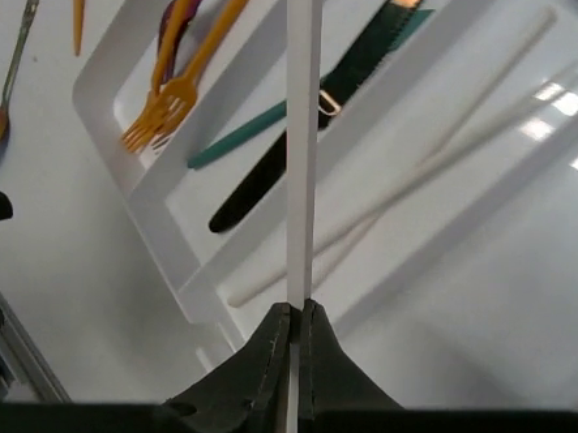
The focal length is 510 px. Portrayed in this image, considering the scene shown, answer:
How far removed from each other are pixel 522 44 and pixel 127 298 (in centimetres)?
32.0

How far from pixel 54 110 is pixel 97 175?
8.8 cm

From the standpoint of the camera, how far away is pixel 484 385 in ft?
0.792

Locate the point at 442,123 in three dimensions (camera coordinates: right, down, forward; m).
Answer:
(0.079, -0.048, 0.263)

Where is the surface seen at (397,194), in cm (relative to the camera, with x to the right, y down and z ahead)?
(5.8, -1.1, 27.4)

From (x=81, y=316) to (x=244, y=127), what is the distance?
0.746ft

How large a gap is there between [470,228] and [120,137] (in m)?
0.275

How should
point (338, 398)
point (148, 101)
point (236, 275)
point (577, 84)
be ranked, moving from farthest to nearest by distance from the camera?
point (148, 101) → point (236, 275) → point (577, 84) → point (338, 398)

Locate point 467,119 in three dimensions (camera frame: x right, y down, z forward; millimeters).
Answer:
(90, -48, 255)

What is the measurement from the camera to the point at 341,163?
0.295 m

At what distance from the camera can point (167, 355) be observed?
1.223 ft

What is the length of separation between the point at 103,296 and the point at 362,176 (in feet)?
0.810

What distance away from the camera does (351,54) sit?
291mm

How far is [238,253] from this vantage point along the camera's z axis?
0.327m

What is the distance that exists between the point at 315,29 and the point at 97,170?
35.8 cm

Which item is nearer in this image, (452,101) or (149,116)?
(452,101)

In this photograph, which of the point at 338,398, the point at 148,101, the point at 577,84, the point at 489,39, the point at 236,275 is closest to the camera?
the point at 338,398

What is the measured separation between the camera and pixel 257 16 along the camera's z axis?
33.9 centimetres

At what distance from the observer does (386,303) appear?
0.274 metres

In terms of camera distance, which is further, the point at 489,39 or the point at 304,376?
the point at 489,39

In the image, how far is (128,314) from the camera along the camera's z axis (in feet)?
1.312

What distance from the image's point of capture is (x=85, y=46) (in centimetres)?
44.7

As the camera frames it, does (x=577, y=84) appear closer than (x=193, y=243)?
Yes
